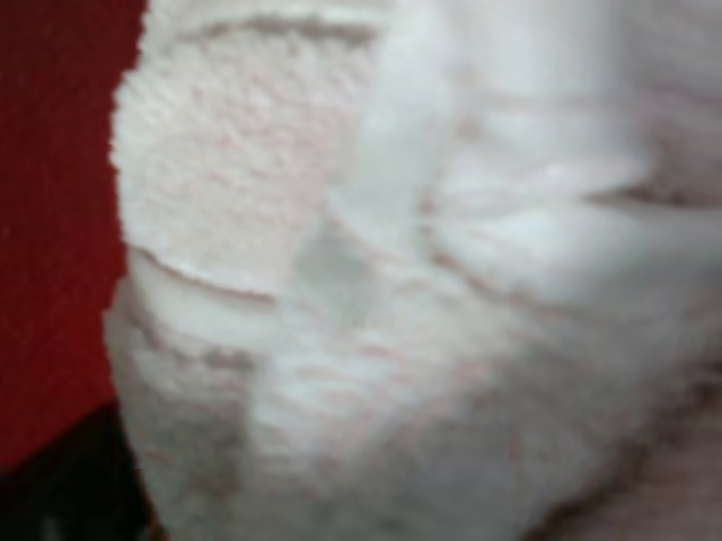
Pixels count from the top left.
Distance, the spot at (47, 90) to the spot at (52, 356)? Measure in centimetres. approx. 6cm
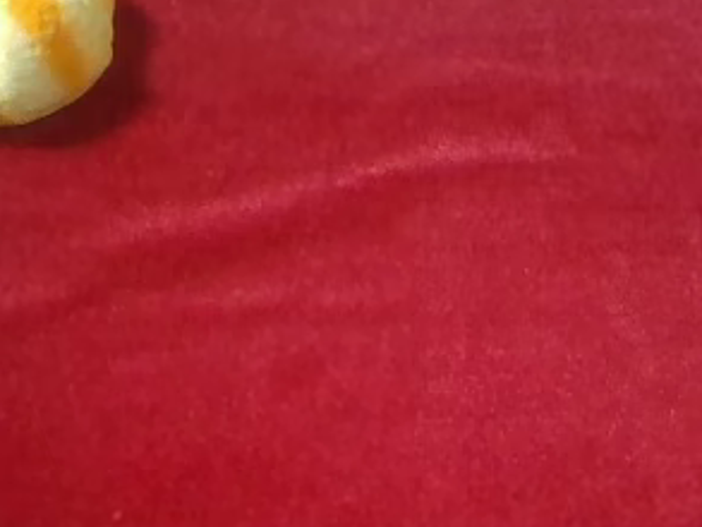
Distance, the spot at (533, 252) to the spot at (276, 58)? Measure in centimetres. approx. 14cm
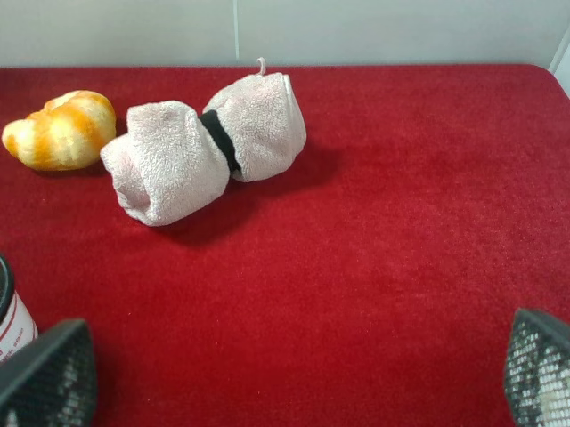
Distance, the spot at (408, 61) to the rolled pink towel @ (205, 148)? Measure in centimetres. approx. 37cm
